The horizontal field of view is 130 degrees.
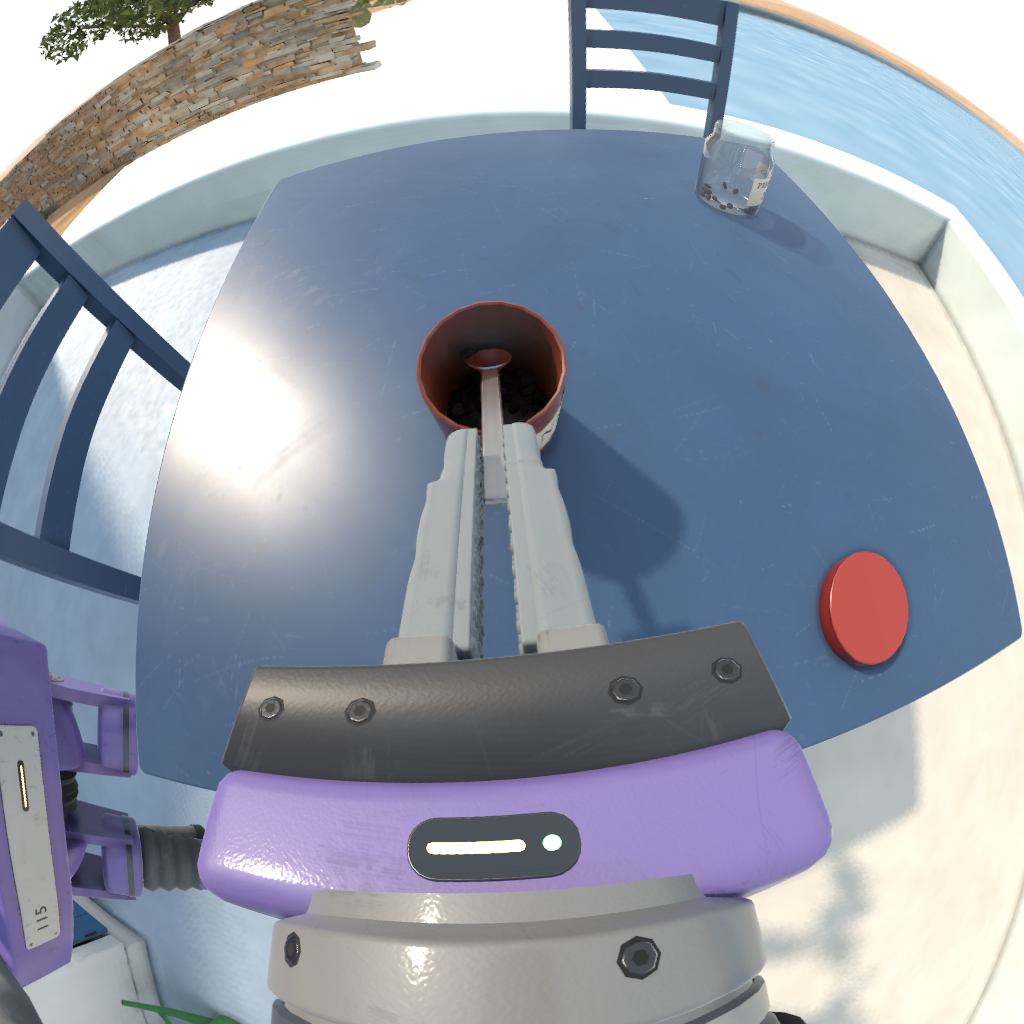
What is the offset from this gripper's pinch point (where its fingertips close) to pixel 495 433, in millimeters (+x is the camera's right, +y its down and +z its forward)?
(1, -7, 12)

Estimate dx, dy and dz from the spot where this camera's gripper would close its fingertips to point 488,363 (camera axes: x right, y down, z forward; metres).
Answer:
(-0.005, -0.056, 0.067)

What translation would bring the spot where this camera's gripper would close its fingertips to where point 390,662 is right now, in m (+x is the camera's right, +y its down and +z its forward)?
(-0.014, 0.050, -0.093)

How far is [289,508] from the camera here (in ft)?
0.860

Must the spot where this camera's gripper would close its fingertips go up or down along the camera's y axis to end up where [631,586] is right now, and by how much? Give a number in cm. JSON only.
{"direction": "down", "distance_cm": 6.5}

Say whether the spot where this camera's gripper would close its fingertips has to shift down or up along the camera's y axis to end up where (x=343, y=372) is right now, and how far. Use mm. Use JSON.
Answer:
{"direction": "up", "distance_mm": 76}

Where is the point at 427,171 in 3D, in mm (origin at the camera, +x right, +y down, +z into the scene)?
(-97, -392, 408)

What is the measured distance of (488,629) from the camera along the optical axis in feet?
0.756

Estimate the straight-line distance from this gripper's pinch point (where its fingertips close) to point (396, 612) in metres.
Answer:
0.119

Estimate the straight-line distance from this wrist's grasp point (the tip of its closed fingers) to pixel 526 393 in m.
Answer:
0.103

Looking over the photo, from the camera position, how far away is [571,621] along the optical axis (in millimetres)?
81

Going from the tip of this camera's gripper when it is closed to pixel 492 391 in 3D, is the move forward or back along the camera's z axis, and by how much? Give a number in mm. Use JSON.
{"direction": "forward", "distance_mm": 36}

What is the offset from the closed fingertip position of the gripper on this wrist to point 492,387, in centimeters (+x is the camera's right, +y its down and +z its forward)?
(-0.2, -3.4, 3.9)

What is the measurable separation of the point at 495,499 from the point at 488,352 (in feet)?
0.386

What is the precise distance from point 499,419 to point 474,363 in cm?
6.2

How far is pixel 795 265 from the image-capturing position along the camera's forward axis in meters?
0.328

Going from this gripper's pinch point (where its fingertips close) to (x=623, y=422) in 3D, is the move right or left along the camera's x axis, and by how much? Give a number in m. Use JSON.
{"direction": "right", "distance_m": 0.077}

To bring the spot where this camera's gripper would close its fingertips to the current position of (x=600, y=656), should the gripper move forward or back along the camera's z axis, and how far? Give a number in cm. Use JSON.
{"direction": "back", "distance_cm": 10.5}

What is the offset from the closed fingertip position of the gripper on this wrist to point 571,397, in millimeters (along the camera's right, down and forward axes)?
(45, -49, 113)
